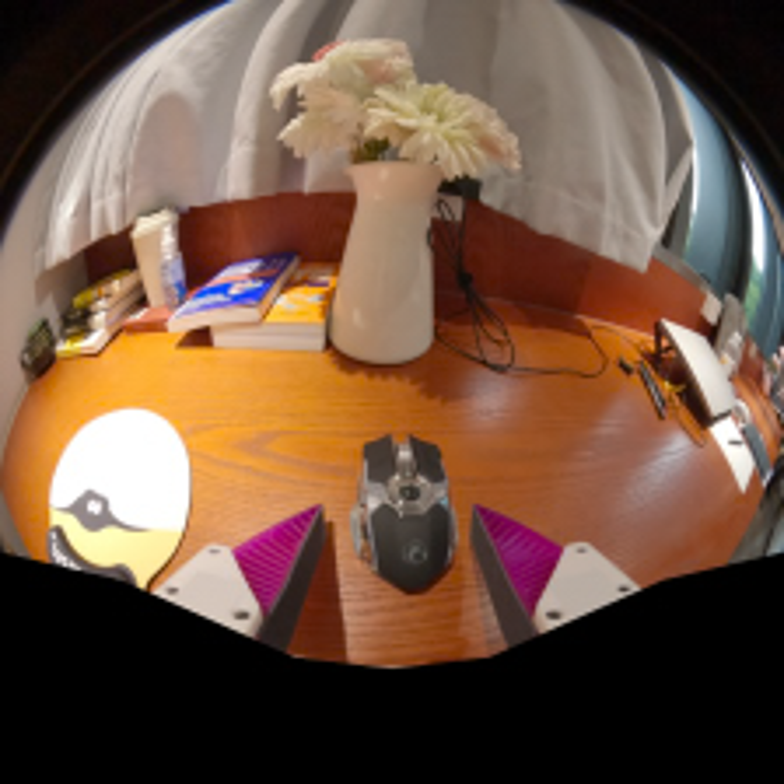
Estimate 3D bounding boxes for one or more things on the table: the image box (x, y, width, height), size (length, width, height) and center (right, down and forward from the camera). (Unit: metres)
black computer mouse: [350, 438, 108, 154]; [0.109, 0.067, 0.036]; [0.005, 0.082, 0.197] m

